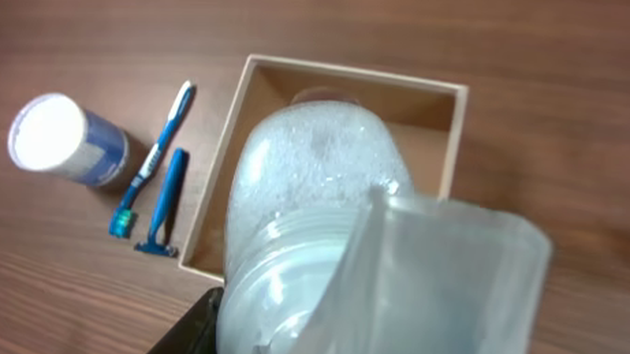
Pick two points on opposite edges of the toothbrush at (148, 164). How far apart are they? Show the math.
Actual size: about 18.4 cm
Opposite edges: (116, 235), (188, 80)
Apparent size = sqrt((188 - 116)^2 + (235 - 80)^2) = 171 px
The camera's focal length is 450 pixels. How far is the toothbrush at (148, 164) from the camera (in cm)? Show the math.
Depth = focal length * actual size / apparent size = 450 * 18.4 / 171 = 48.4 cm
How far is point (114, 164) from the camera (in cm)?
47.8
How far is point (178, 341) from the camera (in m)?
0.067
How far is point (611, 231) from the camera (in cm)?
38.3
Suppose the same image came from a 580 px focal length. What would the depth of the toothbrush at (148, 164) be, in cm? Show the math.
Depth = focal length * actual size / apparent size = 580 * 18.4 / 171 = 62.4 cm
